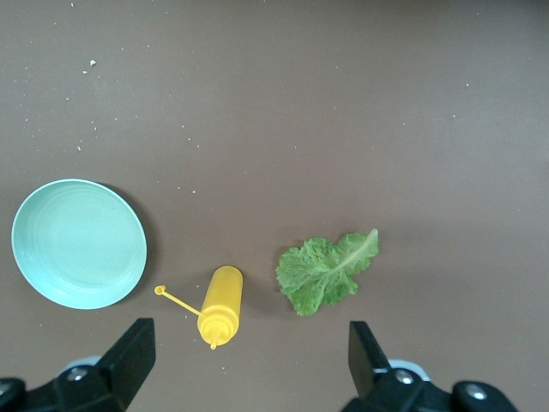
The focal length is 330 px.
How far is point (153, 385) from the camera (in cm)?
55.3
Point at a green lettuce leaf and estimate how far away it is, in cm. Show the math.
Pixel: (315, 270)
Endpoints: (280, 290), (377, 246)
Span in pixels = sqrt((377 - 280)^2 + (290 - 246)^2) = 107 px
Actual span ≈ 16.0 cm
Distance from the camera = focal length * actual span / span in pixels = 330 * 16.0 / 107 = 49.3 cm
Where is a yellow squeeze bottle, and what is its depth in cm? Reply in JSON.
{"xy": [218, 322], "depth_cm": 36.8}
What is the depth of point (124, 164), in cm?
48.9
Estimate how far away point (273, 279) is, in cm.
52.0
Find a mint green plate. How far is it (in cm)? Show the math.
Pixel: (79, 244)
Endpoints: (12, 244), (145, 244)
Span in pixels = 145 - 12 = 133 px
Actual span ≈ 19.6 cm
Distance from the camera = focal length * actual span / span in pixels = 330 * 19.6 / 133 = 48.6 cm
